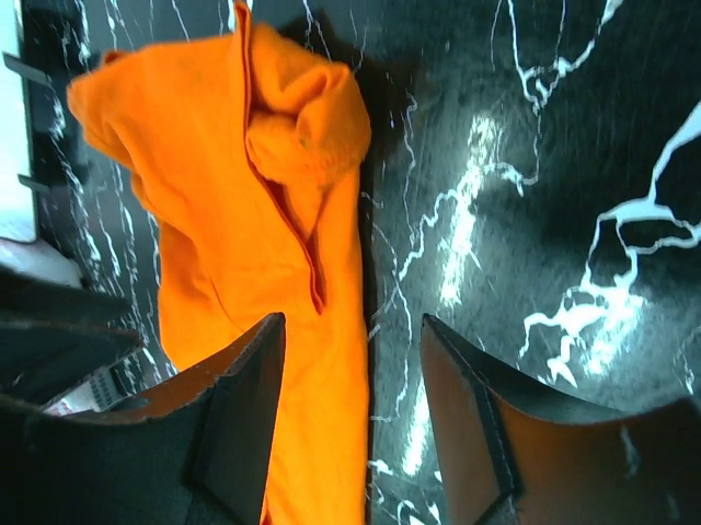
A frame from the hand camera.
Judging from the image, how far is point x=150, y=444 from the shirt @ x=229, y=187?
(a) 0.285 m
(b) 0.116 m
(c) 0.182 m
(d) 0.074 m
c

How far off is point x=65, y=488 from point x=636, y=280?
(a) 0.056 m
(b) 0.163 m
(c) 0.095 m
b

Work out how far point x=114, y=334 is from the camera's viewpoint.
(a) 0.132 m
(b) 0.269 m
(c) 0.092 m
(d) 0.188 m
b

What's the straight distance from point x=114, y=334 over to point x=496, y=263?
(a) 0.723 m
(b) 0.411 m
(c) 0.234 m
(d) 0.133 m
c

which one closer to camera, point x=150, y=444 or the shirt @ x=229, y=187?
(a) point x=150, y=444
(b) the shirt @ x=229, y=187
a

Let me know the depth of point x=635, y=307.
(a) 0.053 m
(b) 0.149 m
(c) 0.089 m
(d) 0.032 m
b

